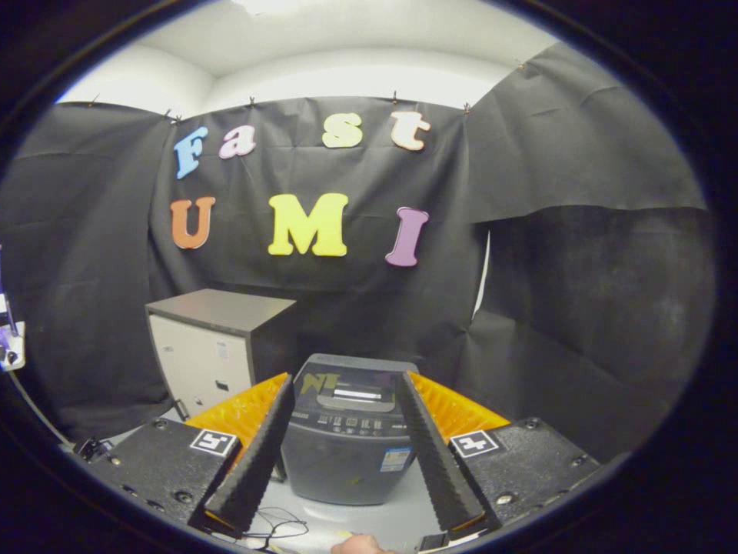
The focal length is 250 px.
Taking depth into account, the boxy cabinet at <215, 354> and pixel <328, 271> are 669mm apart.
Comparing the boxy cabinet at <215, 354> and pixel <215, 171>, the smaller distance from the camera belongs to the boxy cabinet at <215, 354>.
From the lens, pixel <503, 121> is about 589mm away.
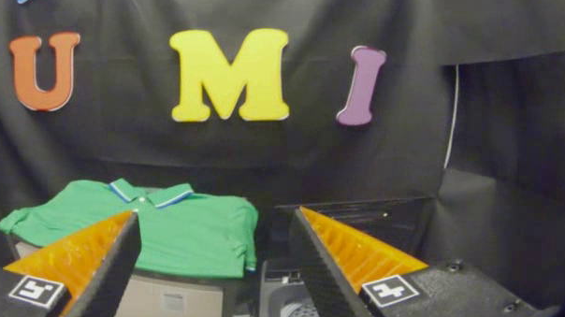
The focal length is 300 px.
Taking depth into account, pixel <366, 108> and pixel <311, 14> are 393mm apart.
Comparing pixel <469, 15> and pixel <200, 165>, the smaller distance from the camera belongs to pixel <469, 15>.
From the lens, pixel <348, 132> is about 1004mm away.
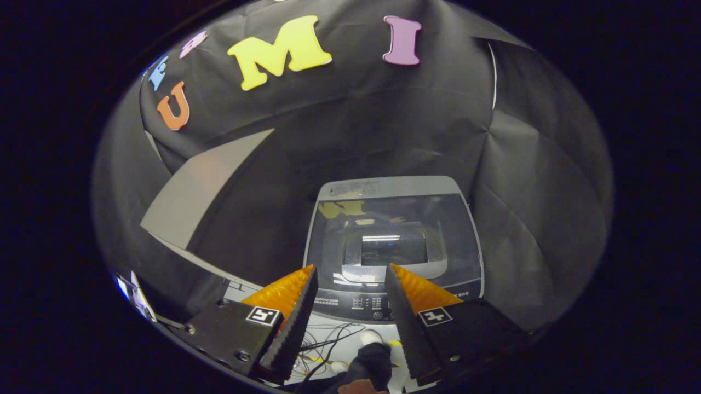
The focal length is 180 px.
Taking depth into account, pixel <279, 138> and pixel <245, 221> are 223mm apart.
Comparing pixel <228, 135> and pixel <294, 318>, the smaller distance from the camera belongs to pixel <294, 318>.
From the lens, pixel <279, 138> is about 346mm away.
